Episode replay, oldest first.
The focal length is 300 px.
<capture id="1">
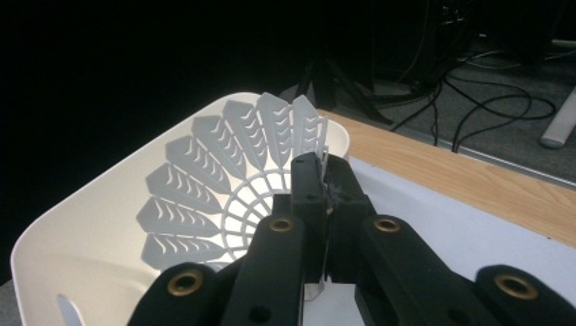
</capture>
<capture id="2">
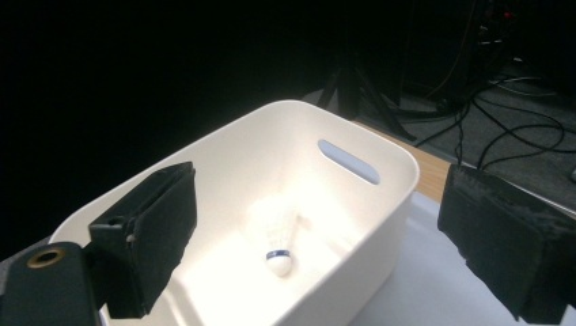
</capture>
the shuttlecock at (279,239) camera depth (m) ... 0.36
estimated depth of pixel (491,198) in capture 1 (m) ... 0.36
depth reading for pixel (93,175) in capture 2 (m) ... 1.10
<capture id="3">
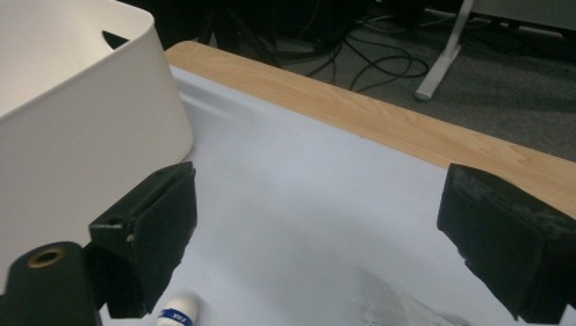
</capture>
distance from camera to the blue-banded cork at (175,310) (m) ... 0.21
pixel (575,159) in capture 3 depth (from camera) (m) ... 1.10
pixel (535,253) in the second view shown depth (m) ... 0.06
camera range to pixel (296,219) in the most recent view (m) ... 0.28
